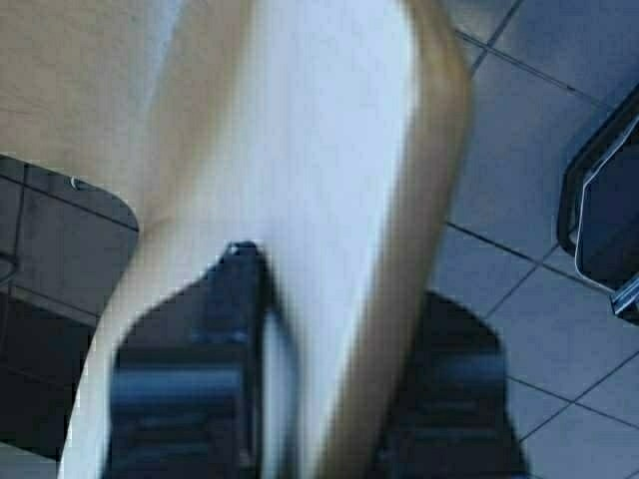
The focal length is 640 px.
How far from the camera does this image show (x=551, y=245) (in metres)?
1.11

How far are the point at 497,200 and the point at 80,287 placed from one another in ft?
2.55

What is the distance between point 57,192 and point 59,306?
29.8cm

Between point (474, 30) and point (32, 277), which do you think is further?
point (32, 277)

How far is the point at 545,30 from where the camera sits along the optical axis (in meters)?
0.86

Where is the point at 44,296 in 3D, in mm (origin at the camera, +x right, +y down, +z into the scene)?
(-582, 143, 1236)

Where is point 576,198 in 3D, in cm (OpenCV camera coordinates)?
(35.8, -3.8, 101.9)

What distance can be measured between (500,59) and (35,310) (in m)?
0.98

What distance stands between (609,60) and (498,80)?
0.488ft

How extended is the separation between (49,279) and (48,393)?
385mm

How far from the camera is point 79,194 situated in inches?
41.94

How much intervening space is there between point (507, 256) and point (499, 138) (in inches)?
10.04

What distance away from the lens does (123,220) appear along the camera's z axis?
110.2 cm

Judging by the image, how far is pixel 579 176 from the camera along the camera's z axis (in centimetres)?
99.4

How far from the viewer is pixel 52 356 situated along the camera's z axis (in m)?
1.36

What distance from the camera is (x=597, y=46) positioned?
86.8 centimetres

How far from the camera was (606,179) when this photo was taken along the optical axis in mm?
985

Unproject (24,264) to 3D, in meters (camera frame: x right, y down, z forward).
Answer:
(-0.592, 0.078, 1.178)

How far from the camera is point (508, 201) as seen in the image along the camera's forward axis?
41.09 inches
